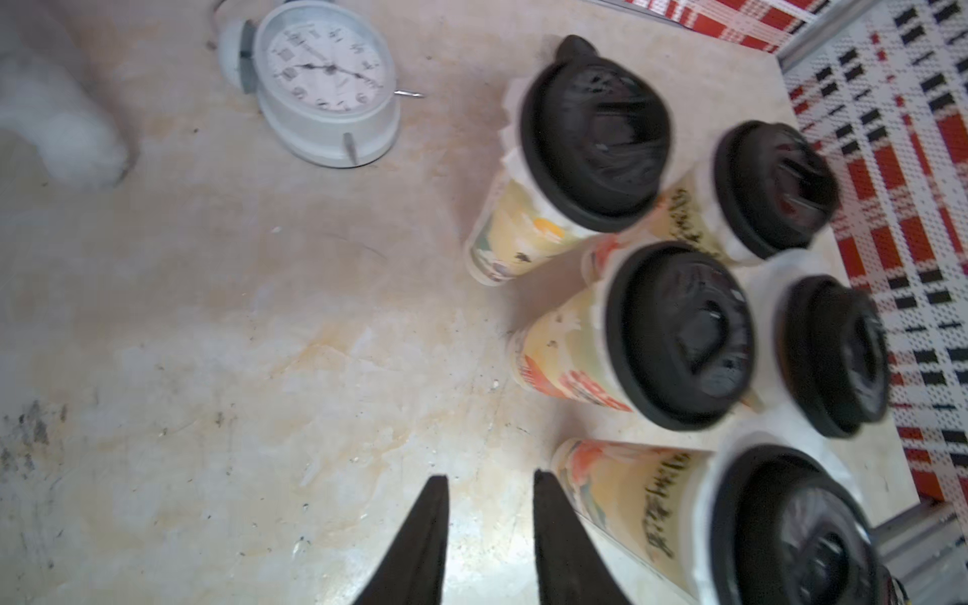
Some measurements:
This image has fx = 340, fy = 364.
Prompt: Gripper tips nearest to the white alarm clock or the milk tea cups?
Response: milk tea cups

